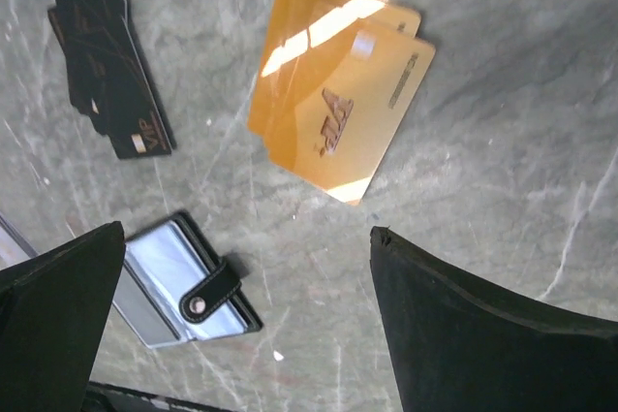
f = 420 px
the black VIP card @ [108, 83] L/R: left
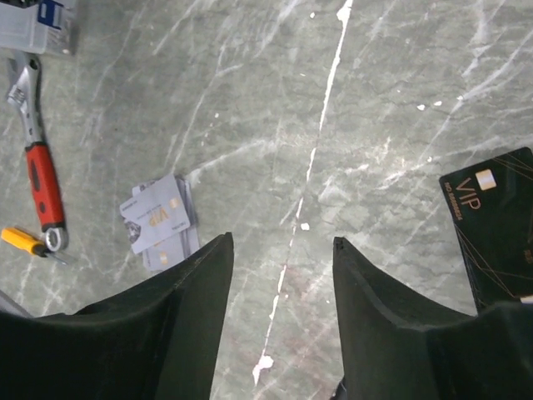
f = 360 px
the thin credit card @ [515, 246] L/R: right
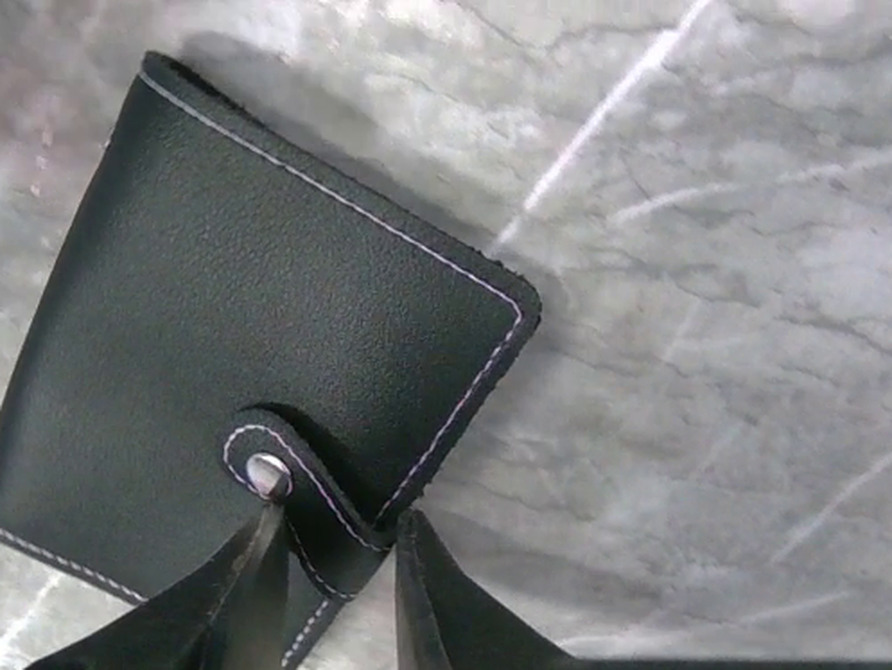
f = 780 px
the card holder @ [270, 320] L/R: left
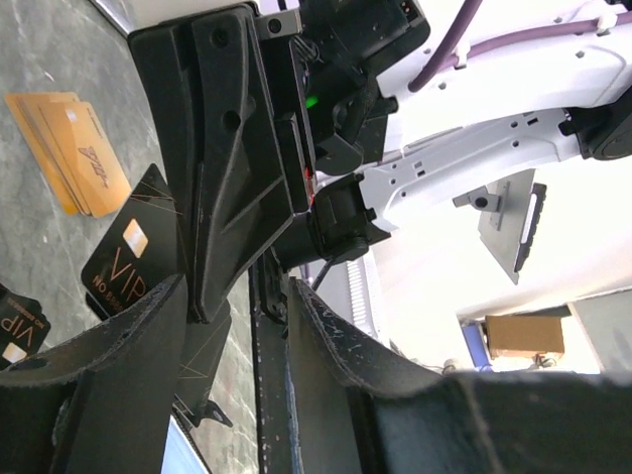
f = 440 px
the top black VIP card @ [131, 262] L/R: left
